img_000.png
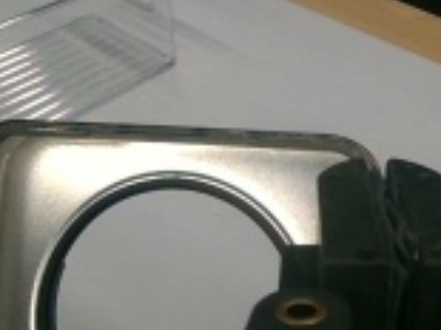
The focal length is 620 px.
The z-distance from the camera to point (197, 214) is 32 centimeters.
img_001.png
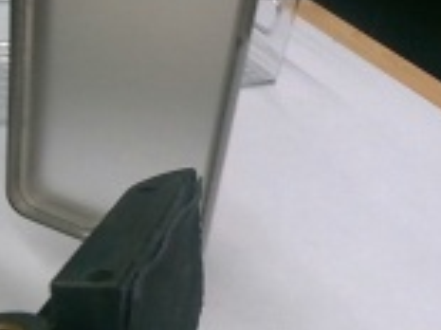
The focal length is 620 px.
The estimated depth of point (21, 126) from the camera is 24 centimeters.
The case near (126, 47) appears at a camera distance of 21 centimeters.
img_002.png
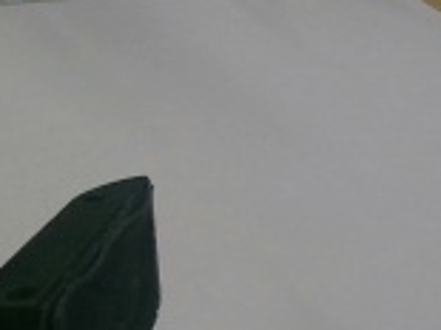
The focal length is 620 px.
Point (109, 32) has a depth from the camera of 34 centimeters.
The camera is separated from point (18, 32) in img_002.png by 32 centimeters.
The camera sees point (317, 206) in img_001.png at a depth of 35 centimeters.
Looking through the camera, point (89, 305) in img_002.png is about 7 centimeters away.
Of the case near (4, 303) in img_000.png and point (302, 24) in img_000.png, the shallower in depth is the case near (4, 303) in img_000.png.
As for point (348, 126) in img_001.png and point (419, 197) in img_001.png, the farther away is point (348, 126) in img_001.png.
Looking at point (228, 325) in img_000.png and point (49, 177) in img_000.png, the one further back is point (228, 325) in img_000.png.
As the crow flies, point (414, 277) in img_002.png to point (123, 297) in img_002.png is 18 centimeters.
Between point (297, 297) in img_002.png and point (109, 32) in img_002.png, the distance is 19 centimeters.
